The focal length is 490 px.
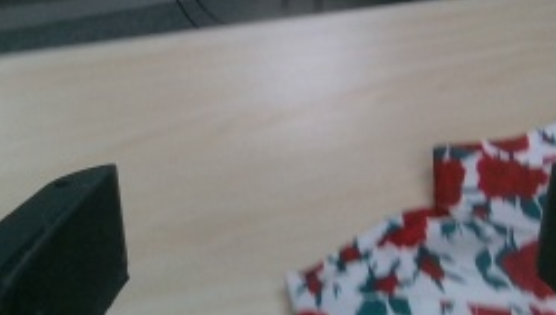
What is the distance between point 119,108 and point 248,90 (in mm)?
92

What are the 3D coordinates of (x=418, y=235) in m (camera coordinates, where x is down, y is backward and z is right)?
(0.043, -0.268, 0.078)

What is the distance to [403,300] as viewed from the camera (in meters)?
0.253

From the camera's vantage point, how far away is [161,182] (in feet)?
0.980

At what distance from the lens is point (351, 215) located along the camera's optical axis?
287 mm

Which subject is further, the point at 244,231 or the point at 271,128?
the point at 271,128

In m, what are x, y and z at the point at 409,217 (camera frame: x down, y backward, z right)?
(0.034, -0.275, 0.075)

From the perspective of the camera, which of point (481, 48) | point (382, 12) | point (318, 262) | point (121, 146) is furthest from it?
point (382, 12)

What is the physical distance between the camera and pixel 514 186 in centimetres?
27.0

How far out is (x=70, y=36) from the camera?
1339mm

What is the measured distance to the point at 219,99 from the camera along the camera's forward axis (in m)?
0.348

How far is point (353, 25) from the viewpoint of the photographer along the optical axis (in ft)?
1.348

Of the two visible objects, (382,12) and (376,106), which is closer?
(376,106)

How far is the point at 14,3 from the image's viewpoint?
143.6 cm

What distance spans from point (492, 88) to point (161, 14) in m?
1.225

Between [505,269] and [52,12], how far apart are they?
1474 mm

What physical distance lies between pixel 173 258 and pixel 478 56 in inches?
11.28
